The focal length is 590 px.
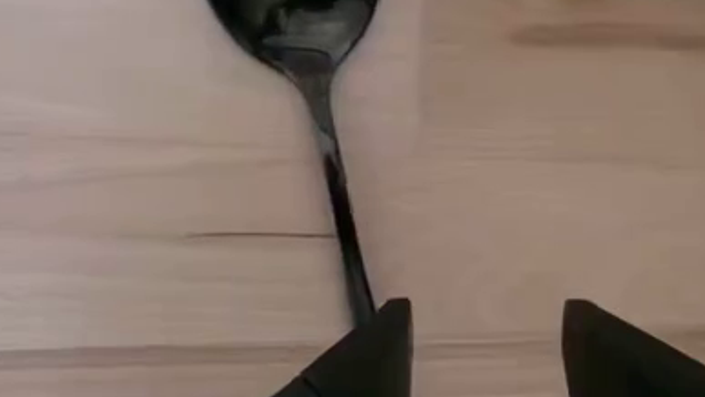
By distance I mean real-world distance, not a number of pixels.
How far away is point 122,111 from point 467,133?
0.08 metres

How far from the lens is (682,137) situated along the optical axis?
5.87 inches

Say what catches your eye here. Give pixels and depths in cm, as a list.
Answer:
- spoon (310, 75): 13.3 cm

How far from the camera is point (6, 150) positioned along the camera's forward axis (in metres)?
0.13

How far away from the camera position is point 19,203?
132mm

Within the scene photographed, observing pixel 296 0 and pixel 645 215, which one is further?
pixel 645 215

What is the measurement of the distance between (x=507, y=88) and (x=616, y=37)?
3.2 centimetres

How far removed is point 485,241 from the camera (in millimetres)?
145

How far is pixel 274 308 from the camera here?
141mm

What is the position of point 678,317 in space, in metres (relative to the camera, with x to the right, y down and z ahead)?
(0.092, 0.034, 0.156)

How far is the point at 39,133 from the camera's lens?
13.1cm

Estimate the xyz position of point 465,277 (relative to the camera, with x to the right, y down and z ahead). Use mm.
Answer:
(28, 20, 146)

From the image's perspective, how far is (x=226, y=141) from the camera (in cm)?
13.5

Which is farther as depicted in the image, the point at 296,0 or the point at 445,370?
the point at 445,370

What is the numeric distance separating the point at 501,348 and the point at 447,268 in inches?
1.06

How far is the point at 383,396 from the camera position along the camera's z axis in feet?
0.24

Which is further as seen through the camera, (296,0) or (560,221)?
(560,221)

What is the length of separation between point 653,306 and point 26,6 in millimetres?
164
